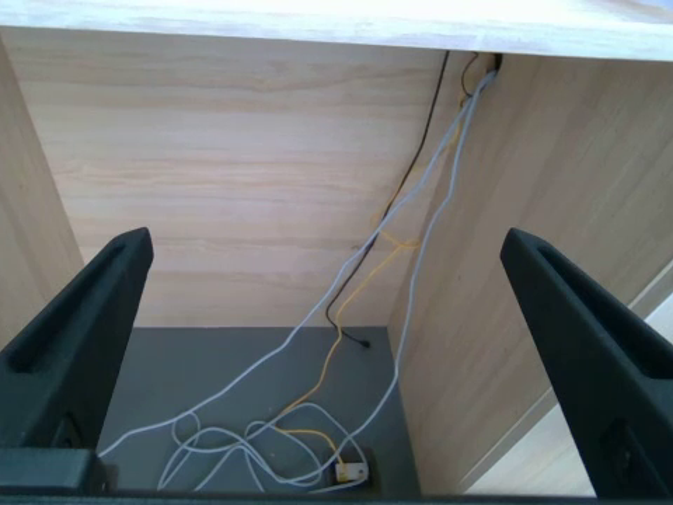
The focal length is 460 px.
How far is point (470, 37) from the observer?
0.918ft

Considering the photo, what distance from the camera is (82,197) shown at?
0.826 meters

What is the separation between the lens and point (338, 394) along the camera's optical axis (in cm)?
108.5

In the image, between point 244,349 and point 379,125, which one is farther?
point 244,349

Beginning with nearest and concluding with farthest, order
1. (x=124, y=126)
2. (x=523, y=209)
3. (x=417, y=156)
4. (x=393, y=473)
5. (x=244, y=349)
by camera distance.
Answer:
(x=523, y=209), (x=124, y=126), (x=417, y=156), (x=393, y=473), (x=244, y=349)

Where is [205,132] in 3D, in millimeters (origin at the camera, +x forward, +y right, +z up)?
(773, -221, 199)

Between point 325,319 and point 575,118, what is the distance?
2.484ft

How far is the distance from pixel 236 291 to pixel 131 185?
350 mm

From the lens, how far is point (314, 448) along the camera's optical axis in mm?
1003

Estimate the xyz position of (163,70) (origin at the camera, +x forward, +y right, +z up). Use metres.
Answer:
(0.693, -0.263, 0.273)

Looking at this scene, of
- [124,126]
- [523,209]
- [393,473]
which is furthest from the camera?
[393,473]

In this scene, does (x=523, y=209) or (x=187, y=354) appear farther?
(x=187, y=354)

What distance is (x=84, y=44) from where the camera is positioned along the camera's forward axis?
649 mm

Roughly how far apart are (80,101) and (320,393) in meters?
0.770

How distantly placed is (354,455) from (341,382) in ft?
0.541

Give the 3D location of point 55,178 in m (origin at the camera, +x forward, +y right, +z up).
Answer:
(0.791, -0.499, 0.130)

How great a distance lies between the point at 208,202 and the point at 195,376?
1.419 ft

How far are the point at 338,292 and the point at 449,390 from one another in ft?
1.157

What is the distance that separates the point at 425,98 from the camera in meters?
0.785

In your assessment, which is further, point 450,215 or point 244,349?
point 244,349

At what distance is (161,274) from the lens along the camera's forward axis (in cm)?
99.5

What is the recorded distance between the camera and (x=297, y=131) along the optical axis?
79.7 centimetres

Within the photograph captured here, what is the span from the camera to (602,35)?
0.930ft
